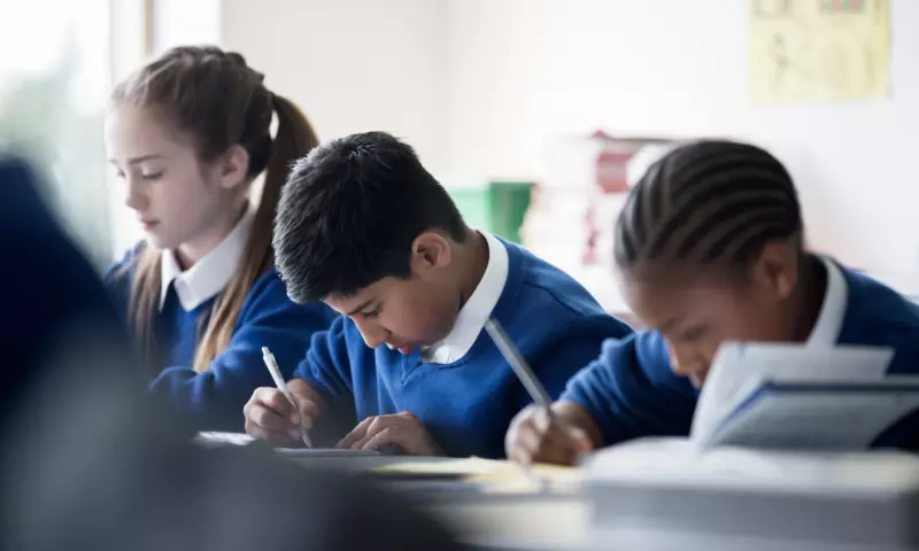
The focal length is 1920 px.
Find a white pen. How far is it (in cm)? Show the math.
Location: (284, 389)
Edges: (263, 347), (311, 447)
Apparent size = sqrt((311 - 263)^2 + (447 - 347)^2) = 111 px
Physical size ≈ 12.5 cm
Depth = focal length * physical size / apparent size = 1920 * 12.5 / 111 = 216.2 cm
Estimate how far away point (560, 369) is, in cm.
195.7
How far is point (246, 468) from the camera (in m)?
1.117
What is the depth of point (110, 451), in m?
1.113
